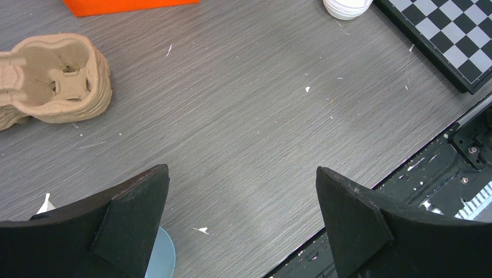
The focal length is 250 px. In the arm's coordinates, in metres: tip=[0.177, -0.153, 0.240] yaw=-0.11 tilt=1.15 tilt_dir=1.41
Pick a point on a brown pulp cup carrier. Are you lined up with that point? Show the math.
Brown pulp cup carrier: pixel (55, 85)
Where the gripper would land if lowered straight down: (228, 194)
Offset right in the picture ≈ -0.242 m
Offset up in the picture ≈ 0.143 m
Picture right, in the arm's axes = (cos(yaw), sin(yaw)) = (cos(-0.11), sin(-0.11)) = (0.994, -0.110)
Picture up, in the arm's axes = (-sin(yaw), cos(yaw)) = (0.110, 0.994)
Move = offset right × picture right + offset up × picture up = -0.242 × (0.994, -0.110) + 0.143 × (0.110, 0.994) = (-0.225, 0.169) m
New position = tip + move = (0.177, -0.153) + (-0.225, 0.169) = (-0.048, 0.016) m
Distance to move = √((-0.225)² + 0.169²) = 0.281 m
Lined up (within 0.02 m)? 0.281 ≥ 0.02, so no
